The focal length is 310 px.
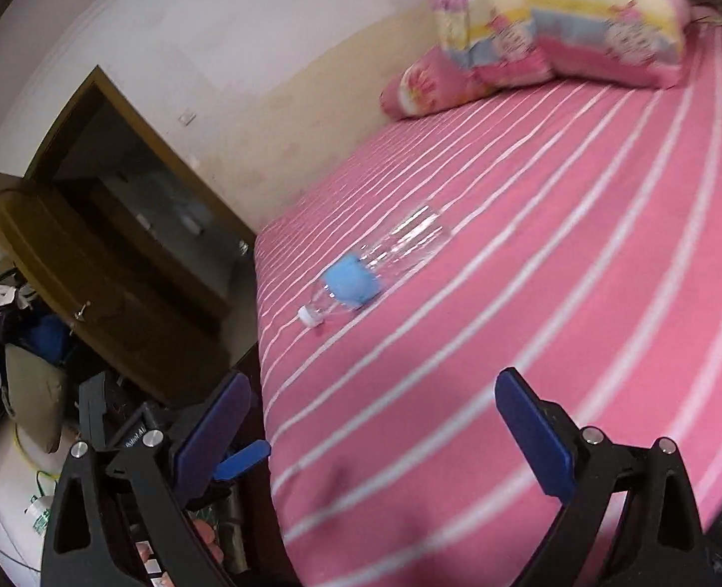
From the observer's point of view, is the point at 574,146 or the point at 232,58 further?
the point at 232,58

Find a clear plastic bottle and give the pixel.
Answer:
[371,267]

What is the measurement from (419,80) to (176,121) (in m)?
1.286

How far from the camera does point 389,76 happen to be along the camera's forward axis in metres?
1.513

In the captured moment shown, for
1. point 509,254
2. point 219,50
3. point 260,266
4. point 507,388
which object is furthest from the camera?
point 219,50

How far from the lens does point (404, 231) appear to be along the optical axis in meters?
0.457

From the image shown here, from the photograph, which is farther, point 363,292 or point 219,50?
point 219,50

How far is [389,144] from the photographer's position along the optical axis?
0.975m

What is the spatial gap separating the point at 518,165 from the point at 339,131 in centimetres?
144.7

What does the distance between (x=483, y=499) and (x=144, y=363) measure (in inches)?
56.05

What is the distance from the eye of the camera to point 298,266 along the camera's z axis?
0.671 m

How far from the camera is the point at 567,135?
1.125 ft

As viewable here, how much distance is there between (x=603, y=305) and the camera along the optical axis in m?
0.176

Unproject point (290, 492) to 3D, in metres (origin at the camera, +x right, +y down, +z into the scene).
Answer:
(-0.072, 0.196, 0.254)

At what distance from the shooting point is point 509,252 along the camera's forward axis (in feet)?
0.941

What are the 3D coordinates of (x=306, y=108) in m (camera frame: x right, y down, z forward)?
(-0.310, -1.017, 1.467)

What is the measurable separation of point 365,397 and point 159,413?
0.190 meters

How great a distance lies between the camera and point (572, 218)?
0.250 metres
